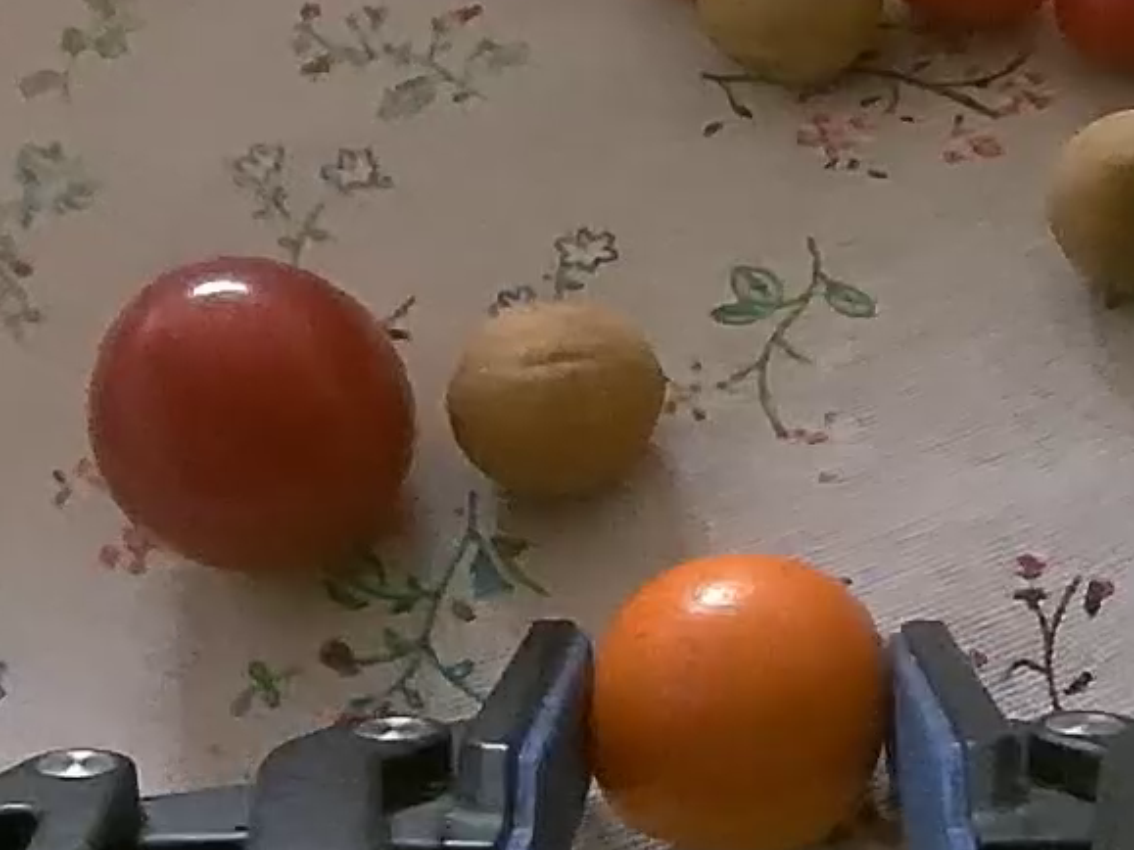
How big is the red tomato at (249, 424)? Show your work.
True span ≈ 3.9 cm
Opposite edges: (234, 569), (268, 261)
Apparent span = √((268 - 234)² + (569 - 261)²) = 310 px
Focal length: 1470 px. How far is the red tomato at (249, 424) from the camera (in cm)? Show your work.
Distance from the camera = focal length · true span / apparent span = 1470 · 3.9 / 310 = 18.5 cm
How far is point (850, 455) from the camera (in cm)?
19.4
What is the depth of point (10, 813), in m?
0.088
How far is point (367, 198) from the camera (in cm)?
23.8
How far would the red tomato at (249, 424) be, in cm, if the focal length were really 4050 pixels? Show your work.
Distance from the camera = focal length · true span / apparent span = 4050 · 3.9 / 310 = 51.0 cm
